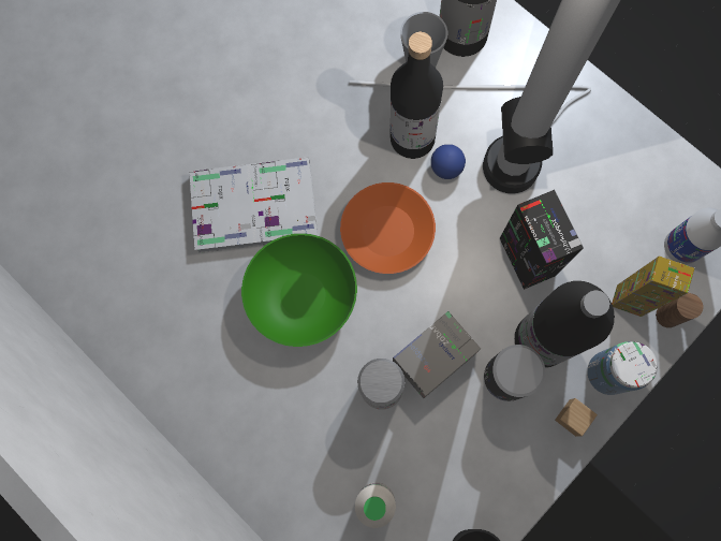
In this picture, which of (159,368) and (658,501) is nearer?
(159,368)

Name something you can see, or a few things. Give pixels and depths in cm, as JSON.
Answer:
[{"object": "box", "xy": [540, 239], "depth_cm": 100.5}, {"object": "cylinder", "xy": [679, 310], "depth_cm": 106.2}, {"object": "jar", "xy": [622, 368], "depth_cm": 100.6}, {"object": "bottle", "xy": [567, 322], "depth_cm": 89.0}]

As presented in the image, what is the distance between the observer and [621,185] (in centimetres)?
120.1

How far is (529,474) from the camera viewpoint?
43.37 inches

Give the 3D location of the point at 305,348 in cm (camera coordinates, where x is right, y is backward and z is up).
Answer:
(-8.7, -115.8, -12.2)

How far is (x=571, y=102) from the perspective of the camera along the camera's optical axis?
1232mm

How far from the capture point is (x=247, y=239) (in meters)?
1.180

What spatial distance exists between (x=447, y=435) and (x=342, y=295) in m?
0.269

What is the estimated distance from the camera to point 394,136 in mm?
1179

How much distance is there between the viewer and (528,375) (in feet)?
3.370

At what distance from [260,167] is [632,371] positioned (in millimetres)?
654

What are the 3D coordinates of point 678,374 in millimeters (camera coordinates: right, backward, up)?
(882, -2012, -287)

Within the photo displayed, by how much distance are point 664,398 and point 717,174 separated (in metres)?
0.981

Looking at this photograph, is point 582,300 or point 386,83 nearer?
point 582,300

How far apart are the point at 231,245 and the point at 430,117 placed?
37.4 cm

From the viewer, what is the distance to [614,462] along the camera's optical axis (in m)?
1.965

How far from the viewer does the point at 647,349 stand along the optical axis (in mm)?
1011

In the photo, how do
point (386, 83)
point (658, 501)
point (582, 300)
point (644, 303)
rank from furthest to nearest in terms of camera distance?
point (658, 501)
point (386, 83)
point (644, 303)
point (582, 300)
